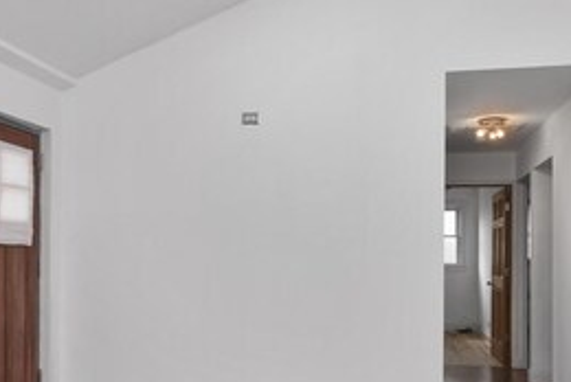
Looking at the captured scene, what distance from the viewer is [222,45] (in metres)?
5.49

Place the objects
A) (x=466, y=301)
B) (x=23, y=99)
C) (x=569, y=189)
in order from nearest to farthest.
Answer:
1. (x=23, y=99)
2. (x=569, y=189)
3. (x=466, y=301)

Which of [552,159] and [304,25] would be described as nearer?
[304,25]

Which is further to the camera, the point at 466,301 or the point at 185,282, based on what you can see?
the point at 466,301

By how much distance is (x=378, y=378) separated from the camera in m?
5.15

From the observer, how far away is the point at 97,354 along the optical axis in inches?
213

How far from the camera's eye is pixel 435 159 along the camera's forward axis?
5181 millimetres

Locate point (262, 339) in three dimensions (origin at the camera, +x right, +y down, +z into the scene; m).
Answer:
(-0.17, 1.03, 5.28)

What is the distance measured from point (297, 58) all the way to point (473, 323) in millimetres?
8949

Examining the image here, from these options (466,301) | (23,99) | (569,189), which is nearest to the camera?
(23,99)

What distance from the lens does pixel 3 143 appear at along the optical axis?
191 inches

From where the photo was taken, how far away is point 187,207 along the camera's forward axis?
5.42 meters

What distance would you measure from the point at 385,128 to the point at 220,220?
1.28m

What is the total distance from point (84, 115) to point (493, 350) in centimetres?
602

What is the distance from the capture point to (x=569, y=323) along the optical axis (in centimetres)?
608

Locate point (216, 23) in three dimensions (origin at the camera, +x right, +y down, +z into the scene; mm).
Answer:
(-505, -1185, 5512)

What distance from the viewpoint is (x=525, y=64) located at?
17.1ft

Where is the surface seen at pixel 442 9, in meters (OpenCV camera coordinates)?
(1.00, -1.17, 5.27)

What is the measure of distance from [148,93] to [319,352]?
221 centimetres

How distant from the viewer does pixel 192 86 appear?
5503mm

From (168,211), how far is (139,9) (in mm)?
1404

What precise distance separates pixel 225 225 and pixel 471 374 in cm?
390

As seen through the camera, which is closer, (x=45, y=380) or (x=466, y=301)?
(x=45, y=380)
